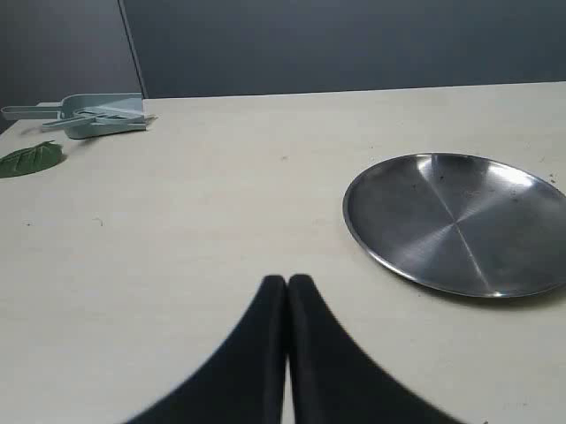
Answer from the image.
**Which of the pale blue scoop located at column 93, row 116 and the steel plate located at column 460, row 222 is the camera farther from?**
pale blue scoop

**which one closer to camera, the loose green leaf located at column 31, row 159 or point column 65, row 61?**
loose green leaf located at column 31, row 159

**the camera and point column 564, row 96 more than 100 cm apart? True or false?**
false

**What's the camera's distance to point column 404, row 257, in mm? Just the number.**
360

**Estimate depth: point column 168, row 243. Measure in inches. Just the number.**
15.7

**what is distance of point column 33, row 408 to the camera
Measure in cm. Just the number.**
27.6

